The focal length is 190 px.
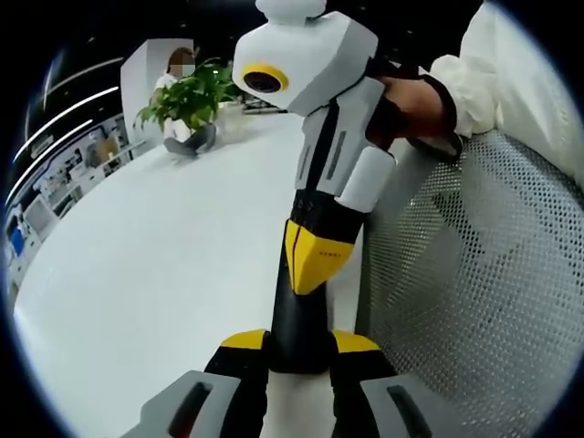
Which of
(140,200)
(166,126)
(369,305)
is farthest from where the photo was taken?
(166,126)

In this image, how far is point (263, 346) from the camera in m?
0.08

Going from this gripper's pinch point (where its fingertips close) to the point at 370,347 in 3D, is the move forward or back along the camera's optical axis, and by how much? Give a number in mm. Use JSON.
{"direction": "back", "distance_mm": 46}

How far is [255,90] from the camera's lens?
94 mm

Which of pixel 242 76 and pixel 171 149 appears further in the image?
pixel 171 149

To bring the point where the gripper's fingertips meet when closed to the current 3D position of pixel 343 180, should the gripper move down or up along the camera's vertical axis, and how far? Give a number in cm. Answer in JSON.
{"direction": "up", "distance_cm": 7.4}

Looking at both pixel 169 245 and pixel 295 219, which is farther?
pixel 169 245

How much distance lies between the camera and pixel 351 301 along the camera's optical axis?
0.471ft

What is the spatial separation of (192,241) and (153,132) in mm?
2732

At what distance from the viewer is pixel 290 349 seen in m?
0.10

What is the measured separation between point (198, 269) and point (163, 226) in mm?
118

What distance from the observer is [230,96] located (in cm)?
49.4

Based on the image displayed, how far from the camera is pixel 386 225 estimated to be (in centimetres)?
18.4

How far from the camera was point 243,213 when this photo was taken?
241mm

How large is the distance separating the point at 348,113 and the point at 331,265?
8.2 centimetres

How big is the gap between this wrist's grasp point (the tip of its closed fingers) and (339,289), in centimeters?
4.5

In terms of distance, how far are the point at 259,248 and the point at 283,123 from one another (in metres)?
0.79

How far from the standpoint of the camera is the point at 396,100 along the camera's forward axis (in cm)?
8.1

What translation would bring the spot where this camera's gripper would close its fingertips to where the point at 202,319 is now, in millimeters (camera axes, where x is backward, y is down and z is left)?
(-7, 20, 79)

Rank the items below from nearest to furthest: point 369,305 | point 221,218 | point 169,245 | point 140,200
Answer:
point 369,305
point 169,245
point 221,218
point 140,200

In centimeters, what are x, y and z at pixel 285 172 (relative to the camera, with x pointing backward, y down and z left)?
(-33.5, -11.1, 3.0)

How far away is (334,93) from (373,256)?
149 millimetres

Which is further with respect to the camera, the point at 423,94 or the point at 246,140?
the point at 246,140

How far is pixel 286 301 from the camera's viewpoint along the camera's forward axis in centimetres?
12.0

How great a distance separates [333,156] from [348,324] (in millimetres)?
114

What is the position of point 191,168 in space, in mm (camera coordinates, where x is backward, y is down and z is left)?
(-395, -159, 268)

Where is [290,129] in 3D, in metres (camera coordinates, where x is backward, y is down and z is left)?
(-0.674, -0.407, 0.043)
